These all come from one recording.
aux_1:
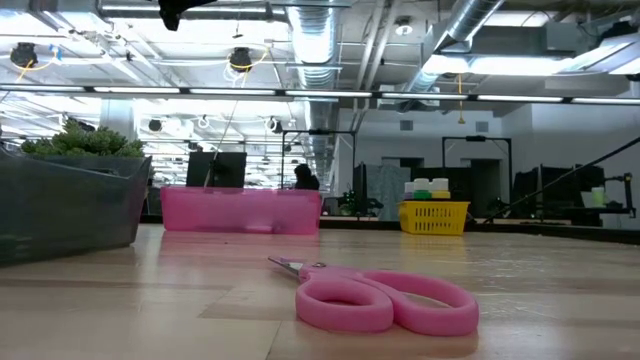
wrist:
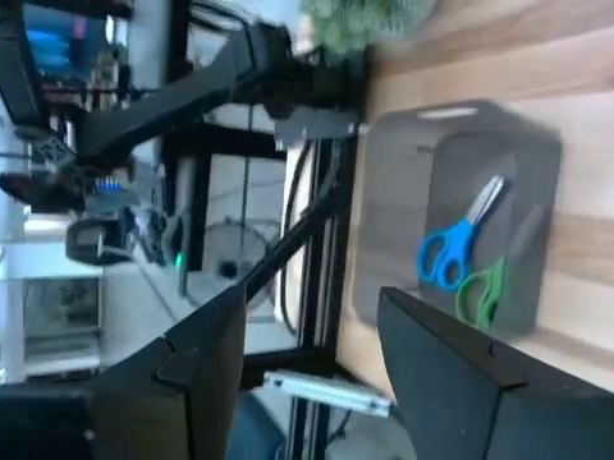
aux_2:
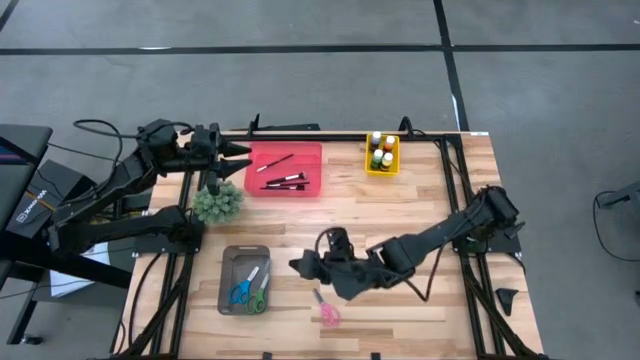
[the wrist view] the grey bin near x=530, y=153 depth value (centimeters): 35
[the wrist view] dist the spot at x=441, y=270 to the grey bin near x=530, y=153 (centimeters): 13
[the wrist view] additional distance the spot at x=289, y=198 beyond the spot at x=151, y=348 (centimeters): 60
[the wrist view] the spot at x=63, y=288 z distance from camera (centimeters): 485
